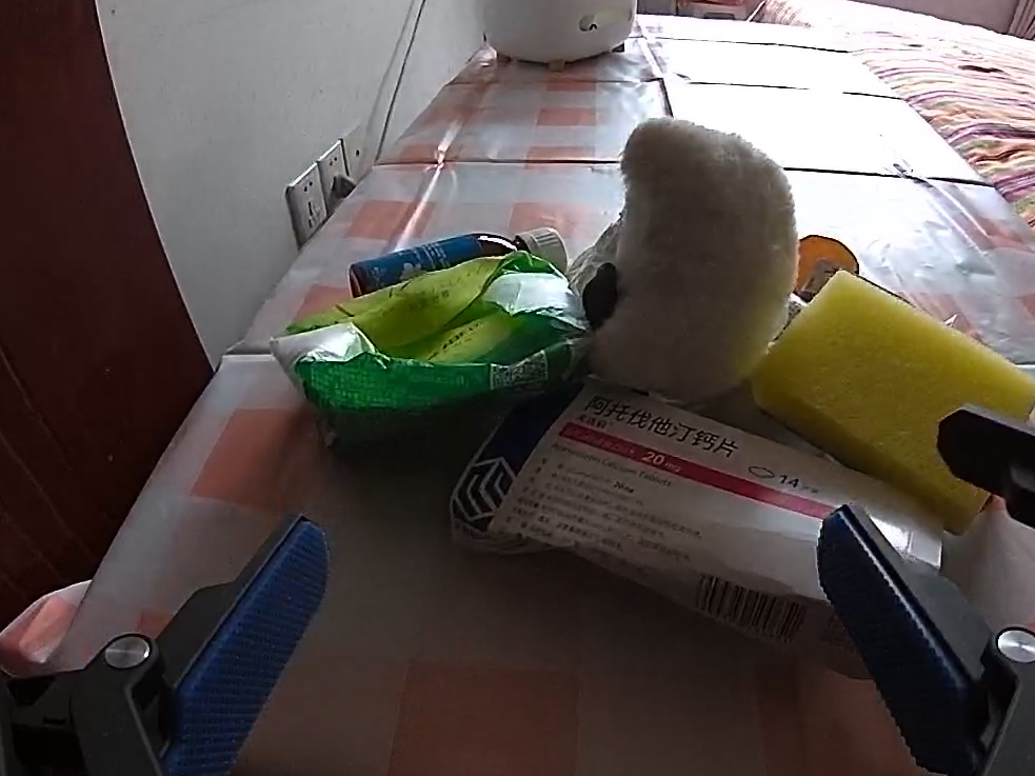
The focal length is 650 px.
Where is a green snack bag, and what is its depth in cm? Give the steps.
Pixel: (481, 330)
Edge pixels: (300, 386), (581, 305)
Size in the image = sqrt((581 - 300)^2 + (386 - 305)^2) = 292 px
True size: about 10.8 cm
Distance from the camera = focal length * true size / size in the image = 650 * 10.8 / 292 = 24.0 cm
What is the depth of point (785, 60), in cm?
81.3
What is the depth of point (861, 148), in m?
0.55
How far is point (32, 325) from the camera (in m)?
0.25
